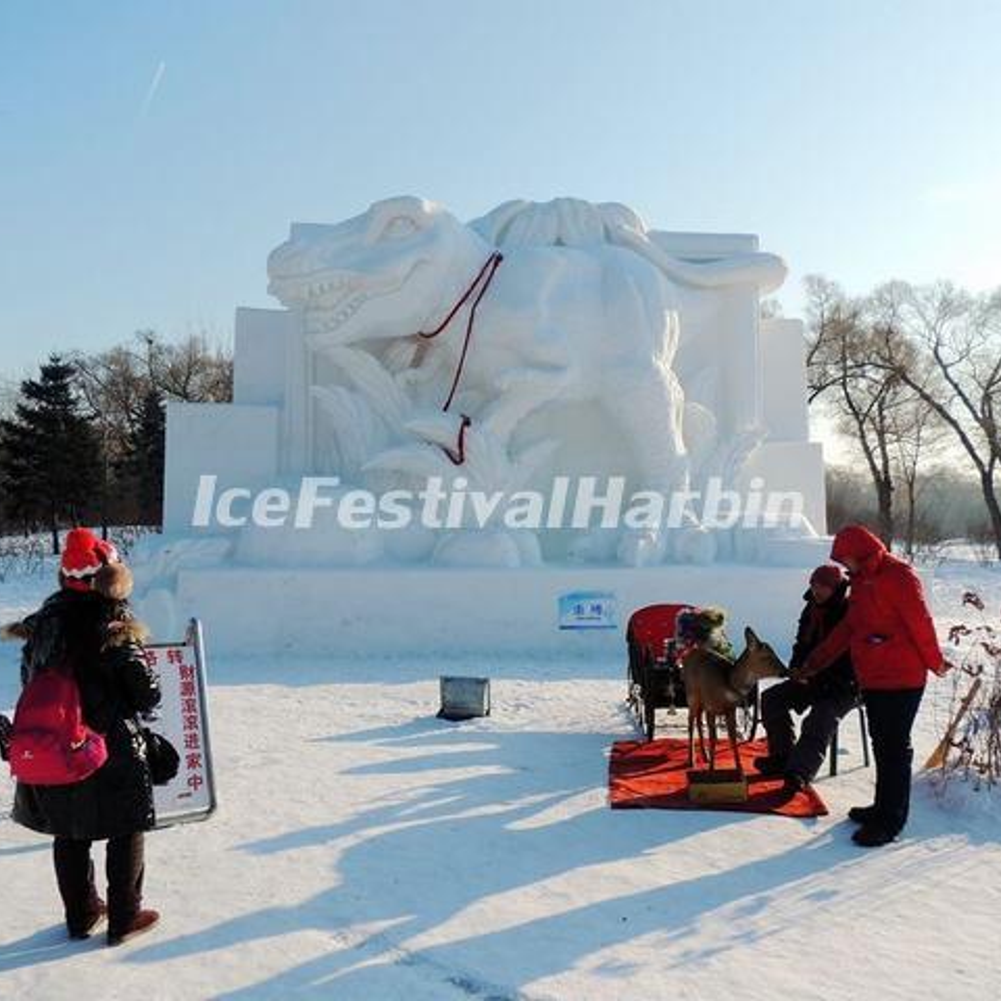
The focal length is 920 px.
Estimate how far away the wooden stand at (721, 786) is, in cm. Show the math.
Endpoints: (686, 787), (748, 787)
Real size ≈ 23.9 cm
Size in the image = 748 - 686 = 62 px
Depth = focal length · real size / size in the image = 920 · 23.9 / 62 = 354.6 cm
